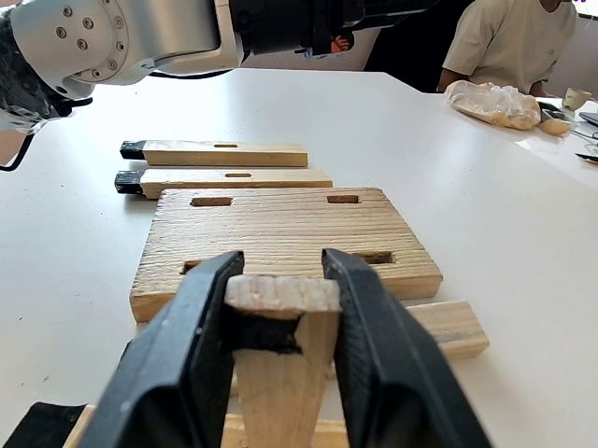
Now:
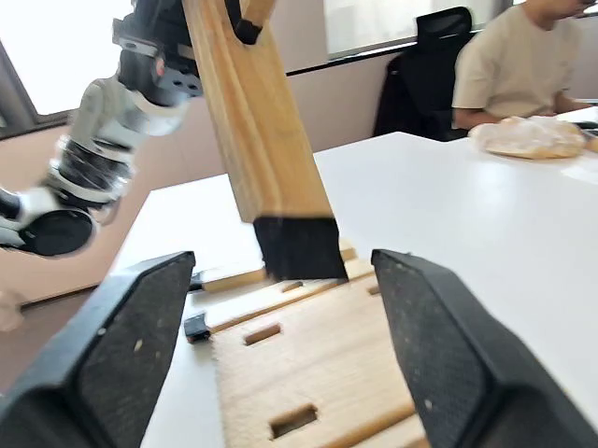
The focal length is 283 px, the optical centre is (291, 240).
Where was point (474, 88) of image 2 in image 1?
[466, 51]
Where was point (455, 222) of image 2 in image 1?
[406, 156]
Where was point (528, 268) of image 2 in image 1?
[451, 199]
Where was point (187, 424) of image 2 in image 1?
[106, 258]
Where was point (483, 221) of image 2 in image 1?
[430, 160]
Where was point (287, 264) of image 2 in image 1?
moved
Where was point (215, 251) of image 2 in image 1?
[165, 131]
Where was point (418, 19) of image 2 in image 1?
out of view
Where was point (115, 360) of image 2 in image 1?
on the gripper
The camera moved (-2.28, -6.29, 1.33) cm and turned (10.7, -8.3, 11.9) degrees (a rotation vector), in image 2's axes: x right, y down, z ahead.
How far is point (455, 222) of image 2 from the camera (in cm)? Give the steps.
Same point in image 1: (406, 156)
Lens distortion: small
Corrected for the turn = (406, 156) rotated by (-10.7, 8.3, -11.9) degrees = (435, 181)
Shift in y = 181 - 222 = -41 px
Pixels from centre = 181 - 240 = -59 px
Depth = (focal length · move down - pixels from centre · move ahead) / shift = (283 · (-6.29) - (-59) · 1.33) / (-41) = (-1780.07 - (-78.47)) / (-41) = -1701.6 / (-41) = 41.5 cm
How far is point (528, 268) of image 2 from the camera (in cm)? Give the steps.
Same point in image 1: (451, 199)
Lens distortion: small
Corrected for the turn = (451, 199) rotated by (-10.7, 8.3, -11.9) degrees = (498, 212)
Shift in y = 212 - 268 = -56 px
Pixels from centre = 212 - 240 = -28 px
Depth = (focal length · move down - pixels from centre · move ahead) / shift = (283 · (-6.29) - (-28) · 1.33) / (-56) = (-1780.07 - (-37.24)) / (-56) = -1742.83 / (-56) = 31.1 cm
